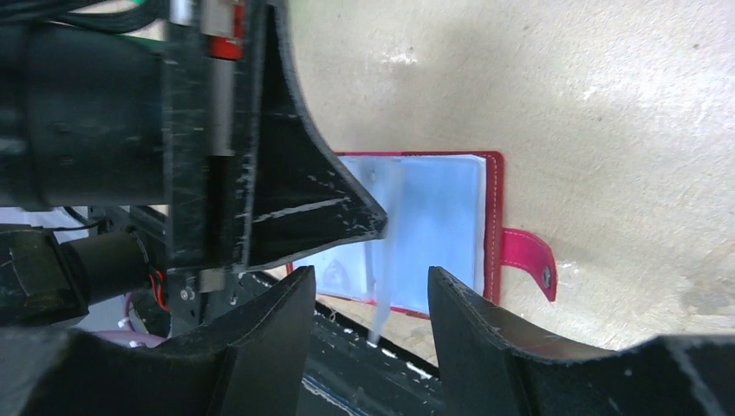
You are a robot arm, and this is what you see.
Q: Estimate the camera's range to point (697, 58). Answer in centimeters. Return JSON.
A: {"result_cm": 15.3}
Q: How far back from the lens is the card located at (381, 260)? Answer in centimeters. Return JSON.
A: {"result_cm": 23.8}
Q: the depth at point (529, 204)? Answer in centimeters. Return JSON.
A: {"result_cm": 19.7}
Q: Of the two, point (529, 164) and point (232, 357), which one is farther back? Return JSON.
A: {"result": "point (529, 164)"}
Q: In the actual world, the card located at (381, 260) is how far from the holder located at (433, 217)? Answer in centimeters. Return JSON.
A: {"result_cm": 4.5}
